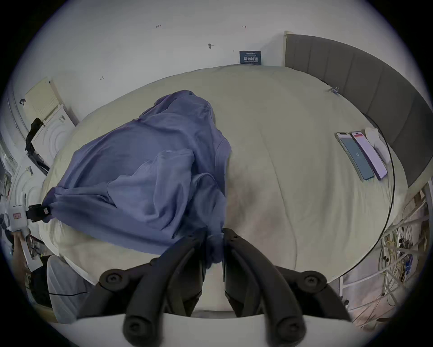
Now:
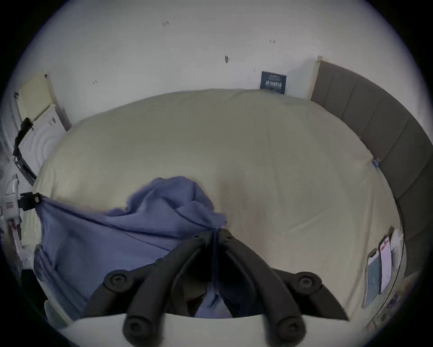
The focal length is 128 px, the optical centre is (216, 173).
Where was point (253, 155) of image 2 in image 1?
[228, 90]
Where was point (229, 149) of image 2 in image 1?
[212, 90]
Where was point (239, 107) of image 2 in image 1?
[220, 74]
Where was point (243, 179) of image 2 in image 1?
[221, 98]
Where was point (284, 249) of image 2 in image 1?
[251, 119]
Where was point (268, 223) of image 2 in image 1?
[238, 110]
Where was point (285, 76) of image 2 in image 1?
[259, 52]
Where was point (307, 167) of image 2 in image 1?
[266, 91]
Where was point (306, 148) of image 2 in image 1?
[267, 85]
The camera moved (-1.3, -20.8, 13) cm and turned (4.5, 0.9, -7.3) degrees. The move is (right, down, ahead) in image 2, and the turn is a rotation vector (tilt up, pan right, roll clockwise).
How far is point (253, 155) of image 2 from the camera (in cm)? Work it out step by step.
In image 1: (228, 90)
Lens distortion: too large to triangulate
Depth ≈ 27.5 cm
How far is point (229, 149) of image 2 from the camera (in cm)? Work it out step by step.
In image 1: (212, 90)
Lens distortion: too large to triangulate
Depth ≈ 28.8 cm
